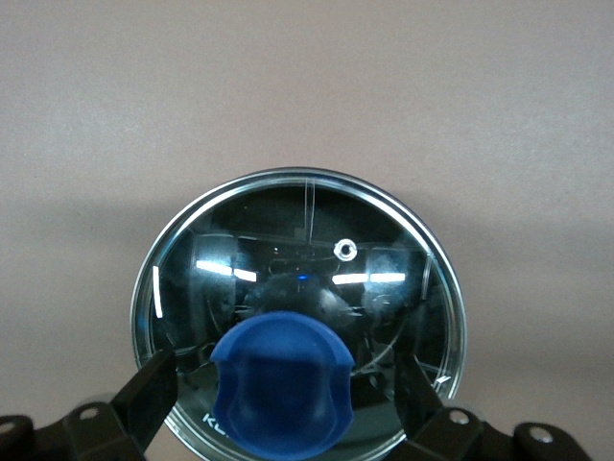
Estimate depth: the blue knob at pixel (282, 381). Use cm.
It's roughly 14.8 cm from the lens.
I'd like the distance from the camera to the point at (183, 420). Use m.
That's 0.201 m.
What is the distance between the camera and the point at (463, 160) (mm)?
About 255 mm from the camera.
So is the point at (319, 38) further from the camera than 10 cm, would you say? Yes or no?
Yes
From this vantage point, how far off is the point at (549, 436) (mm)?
The point at (549, 436) sits about 95 mm away.
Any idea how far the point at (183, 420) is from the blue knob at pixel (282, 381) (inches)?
Approximately 3.5 in.
